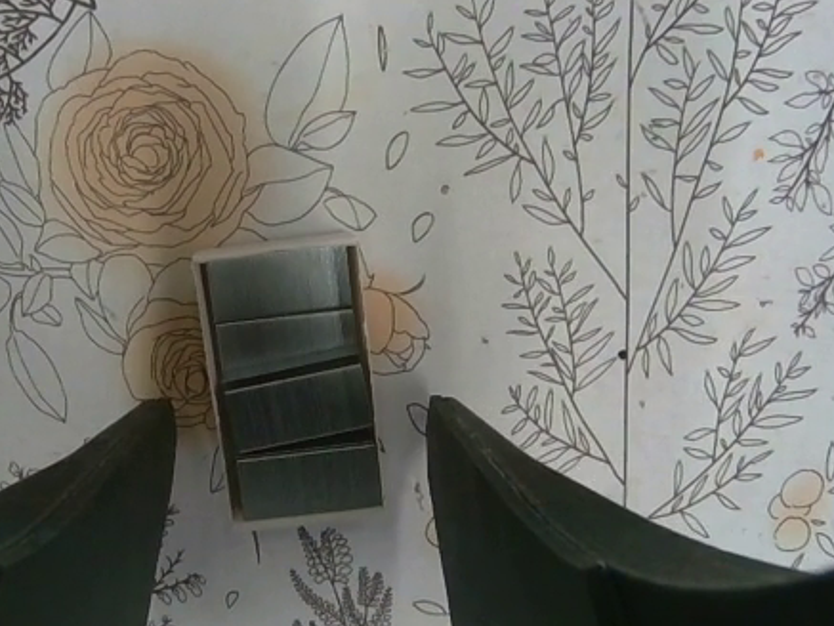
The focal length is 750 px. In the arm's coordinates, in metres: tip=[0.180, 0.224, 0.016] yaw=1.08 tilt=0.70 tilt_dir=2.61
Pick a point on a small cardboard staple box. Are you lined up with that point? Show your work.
Small cardboard staple box: pixel (281, 313)
Where the gripper would land, going straight down: (299, 413)
Offset right in the picture ≈ -0.003 m
Offset up in the picture ≈ 0.021 m
Picture right, in the arm's axes = (cos(yaw), sin(yaw)) = (cos(1.08), sin(1.08)) = (0.471, 0.882)
Picture up, in the arm's axes = (-sin(yaw), cos(yaw)) = (-0.882, 0.471)
Move = offset right × picture right + offset up × picture up = -0.003 × (0.471, 0.882) + 0.021 × (-0.882, 0.471) = (-0.020, 0.007) m
New position = tip + move = (0.180, 0.224) + (-0.020, 0.007) = (0.160, 0.231) m
Length of the move = √((-0.020)² + 0.007²) = 0.021 m
Lined up (within 0.02 m)? 0.021 ≥ 0.02, so no
